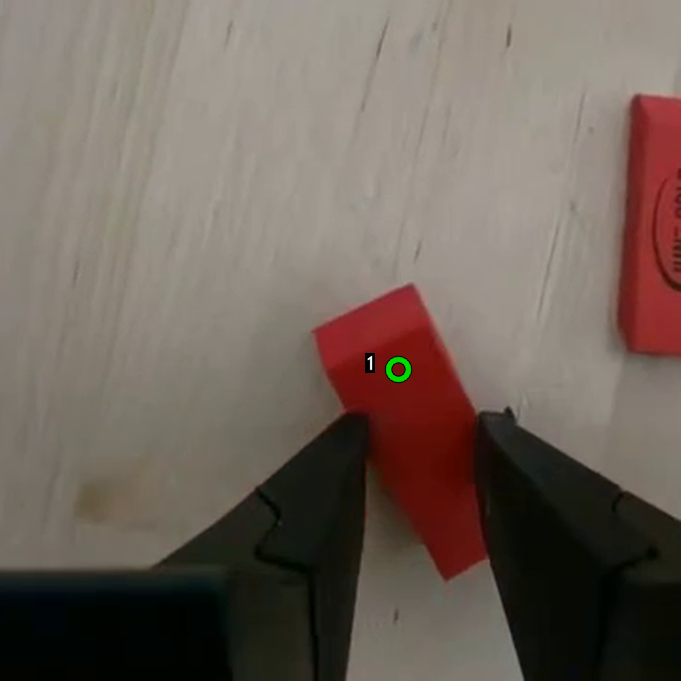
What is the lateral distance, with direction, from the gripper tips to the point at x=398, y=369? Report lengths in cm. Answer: Left 0.5 centimetres
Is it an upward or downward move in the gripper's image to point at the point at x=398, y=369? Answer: Up
